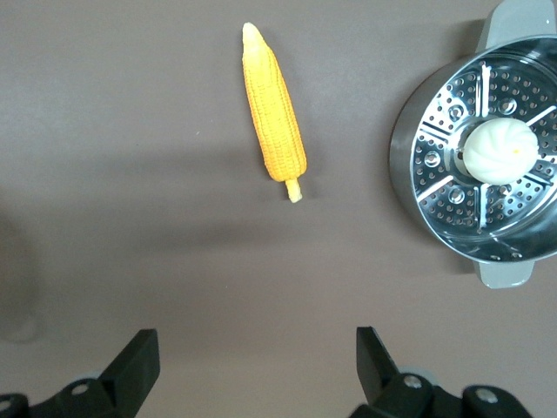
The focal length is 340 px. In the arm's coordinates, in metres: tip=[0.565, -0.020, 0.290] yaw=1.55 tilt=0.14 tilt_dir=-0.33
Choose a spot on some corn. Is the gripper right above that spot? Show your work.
Corn: at (273, 117)
Where the gripper would land: (278, 201)
Gap right in the image ≈ -0.002 m
Gap up in the image ≈ 0.107 m
Image right, in the arm's axes = (cos(yaw), sin(yaw)) = (cos(1.55), sin(1.55)) = (0.021, 1.000)
Image up, in the arm's axes = (-sin(yaw), cos(yaw)) = (-1.000, 0.021)
Move = gap right × image right + gap up × image up = -0.002 × (0.021, 1.000) + 0.107 × (-1.000, 0.021) = (-0.107, 0.000) m
Goal = tip + move = (0.565, -0.020) + (-0.107, 0.000) = (0.458, -0.020) m
Distance to move = √((-0.107)² + 0.000²) = 0.107 m
Lined up (within 0.02 m)? 0.107 ≥ 0.02, so no
